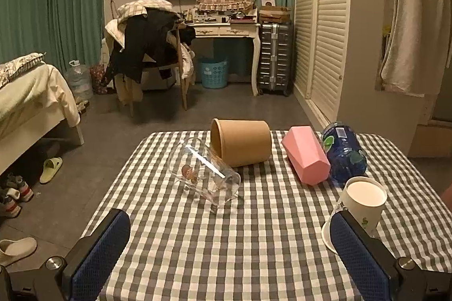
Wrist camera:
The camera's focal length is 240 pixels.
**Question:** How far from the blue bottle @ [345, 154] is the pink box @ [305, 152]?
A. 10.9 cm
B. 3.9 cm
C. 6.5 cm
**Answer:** C

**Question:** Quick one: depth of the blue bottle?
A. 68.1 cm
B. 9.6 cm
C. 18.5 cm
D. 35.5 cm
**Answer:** D

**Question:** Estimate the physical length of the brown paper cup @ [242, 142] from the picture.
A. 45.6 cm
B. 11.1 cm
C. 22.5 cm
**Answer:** B

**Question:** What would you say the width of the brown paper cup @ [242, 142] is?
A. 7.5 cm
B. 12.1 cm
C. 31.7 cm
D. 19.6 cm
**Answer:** A

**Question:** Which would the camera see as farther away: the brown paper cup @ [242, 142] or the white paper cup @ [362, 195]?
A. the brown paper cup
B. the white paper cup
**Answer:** A

